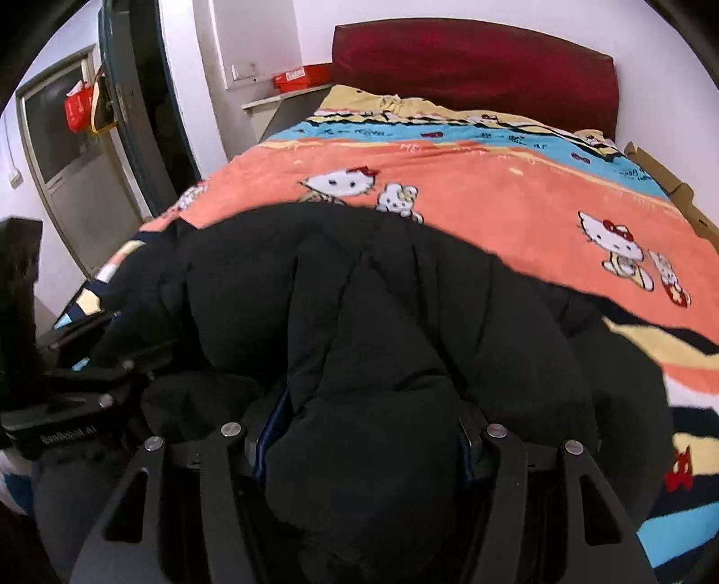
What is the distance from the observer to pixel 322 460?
6.6cm

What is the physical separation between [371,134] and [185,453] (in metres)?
0.958

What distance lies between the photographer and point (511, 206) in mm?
406

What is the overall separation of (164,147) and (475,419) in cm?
243.3

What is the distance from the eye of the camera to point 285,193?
1.526 ft

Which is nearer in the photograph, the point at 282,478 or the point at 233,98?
the point at 282,478

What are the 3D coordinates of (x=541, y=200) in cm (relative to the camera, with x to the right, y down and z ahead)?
(33.8, -20.5, 42.6)

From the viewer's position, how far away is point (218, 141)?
0.994m

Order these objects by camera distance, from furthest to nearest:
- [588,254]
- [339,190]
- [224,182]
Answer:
[224,182] → [339,190] → [588,254]

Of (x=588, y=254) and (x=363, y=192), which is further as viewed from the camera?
(x=363, y=192)

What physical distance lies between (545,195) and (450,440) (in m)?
0.569

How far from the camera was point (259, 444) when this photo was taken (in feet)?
0.224

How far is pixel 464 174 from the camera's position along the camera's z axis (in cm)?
50.3

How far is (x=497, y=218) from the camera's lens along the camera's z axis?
38.3cm

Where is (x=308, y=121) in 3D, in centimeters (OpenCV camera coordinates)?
(-26.2, -85.7, 105.4)

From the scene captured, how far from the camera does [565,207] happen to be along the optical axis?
1.364 feet

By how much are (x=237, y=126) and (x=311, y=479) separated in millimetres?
1473
